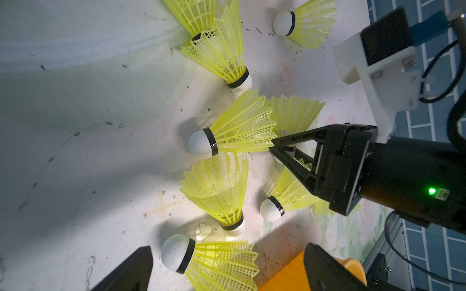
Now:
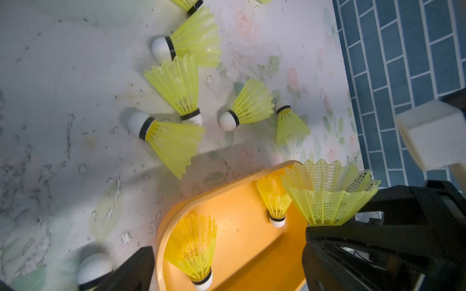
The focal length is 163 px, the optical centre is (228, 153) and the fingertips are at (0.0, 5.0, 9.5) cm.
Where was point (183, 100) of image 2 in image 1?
[226, 208]
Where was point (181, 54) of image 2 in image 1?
[224, 146]
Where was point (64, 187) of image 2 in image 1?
out of view
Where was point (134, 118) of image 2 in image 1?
[171, 252]
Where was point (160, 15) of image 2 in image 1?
[197, 92]
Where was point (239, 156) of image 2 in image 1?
[278, 241]
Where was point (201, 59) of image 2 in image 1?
[249, 146]
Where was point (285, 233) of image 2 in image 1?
out of view
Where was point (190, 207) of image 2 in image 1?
out of view
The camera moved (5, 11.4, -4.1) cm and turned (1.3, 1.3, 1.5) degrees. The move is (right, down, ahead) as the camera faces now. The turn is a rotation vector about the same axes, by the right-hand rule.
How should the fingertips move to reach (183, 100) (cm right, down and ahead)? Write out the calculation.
Same point in image 1: (226, 208)
Lens distortion: small
Without the rotation = (226, 208) rotated by (-1.3, -1.3, -1.5) degrees = (224, 212)
Shift in y = 212 - 100 = 112 px
Pixels from centre = 212 - 153 = 59 px
Depth = (focal length * move down - pixels from centre * move ahead) / shift = (163 * 11.4 - 59 * (-4.1)) / 112 = (1858.2 - (-241.9)) / 112 = 2100.1 / 112 = 18.8 cm
Right of the camera ≈ -5.1 cm
Down from the camera ≈ -5.8 cm
Offset = (right, down, depth) - fingertips = (-5.1, -5.8, 18.8) - (0.0, 5.0, 9.5) = (-5.1, -10.8, 9.3) cm
Is that point where the fingertips would close? no
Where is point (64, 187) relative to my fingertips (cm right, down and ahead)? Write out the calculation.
Same point in image 1: out of view, so can't triangulate
Estimated depth ≈ 15.3 cm
Right of the camera ≈ -15.4 cm
Down from the camera ≈ 2.9 cm
Offset = (right, down, depth) - fingertips = (-15.4, 2.9, 15.3) - (0.0, 5.0, 9.5) = (-15.4, -2.1, 5.8) cm
Is that point where the fingertips would close? no
